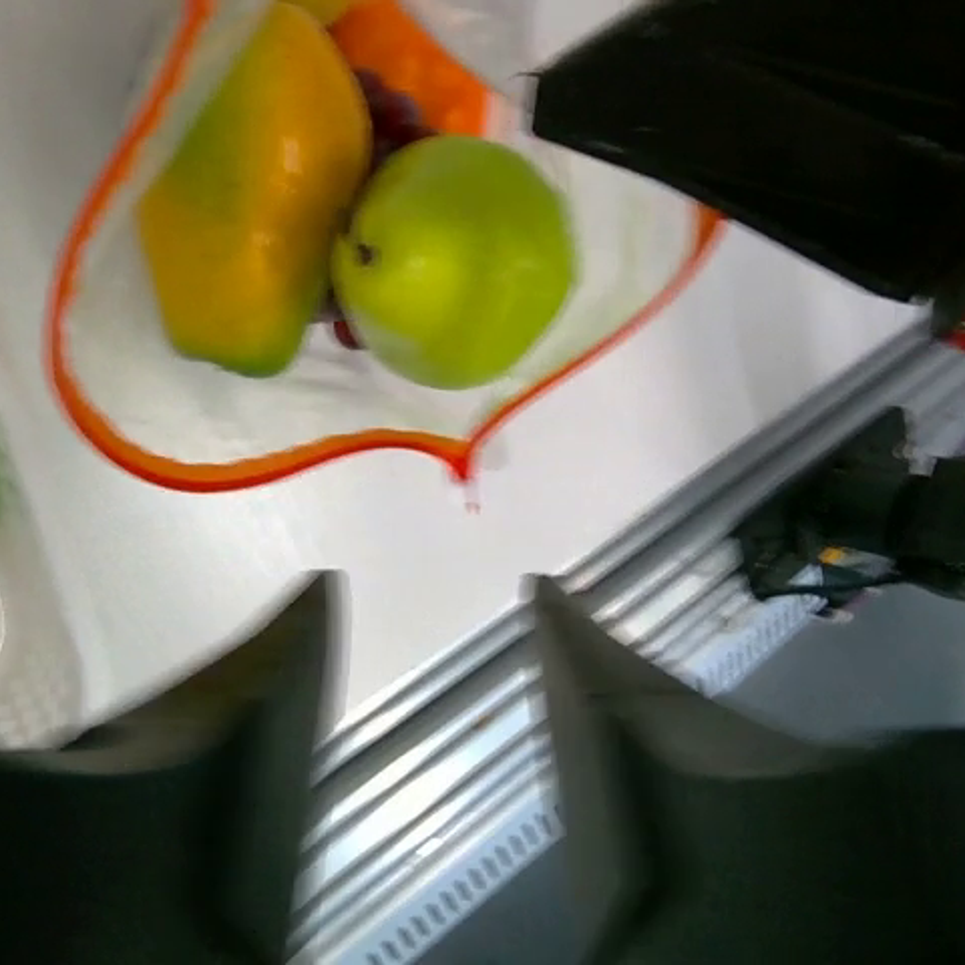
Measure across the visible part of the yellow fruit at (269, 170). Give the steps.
Real span ≈ 10.1 cm
Opposite edges: (183, 350), (331, 42)
Apparent span = √((331 − 183)² + (350 − 42)²) = 342 px
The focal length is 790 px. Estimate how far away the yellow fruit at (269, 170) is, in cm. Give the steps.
Depth = focal length × real span ÷ apparent span = 790 × 10.1 ÷ 342 = 23.3 cm
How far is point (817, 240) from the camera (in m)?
0.14
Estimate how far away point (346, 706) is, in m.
0.42
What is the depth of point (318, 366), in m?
0.38
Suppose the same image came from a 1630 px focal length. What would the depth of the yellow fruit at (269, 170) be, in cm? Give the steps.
Depth = focal length × real span ÷ apparent span = 1630 × 10.1 ÷ 342 = 48.1 cm
